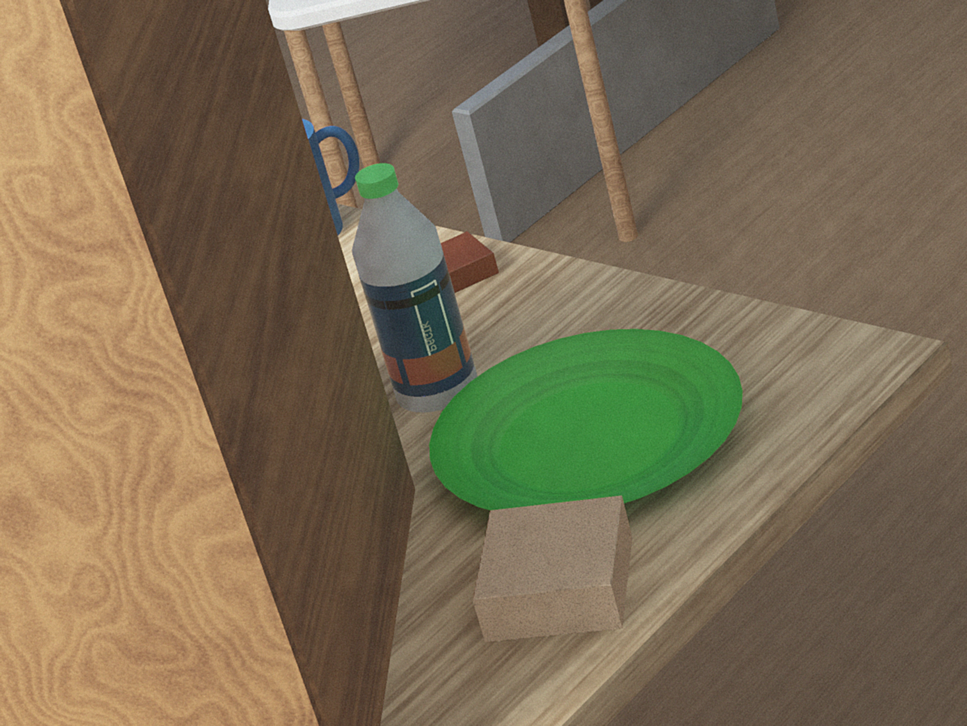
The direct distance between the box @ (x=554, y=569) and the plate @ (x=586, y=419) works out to 0.2 metres.
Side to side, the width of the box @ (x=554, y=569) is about 0.1 metres.
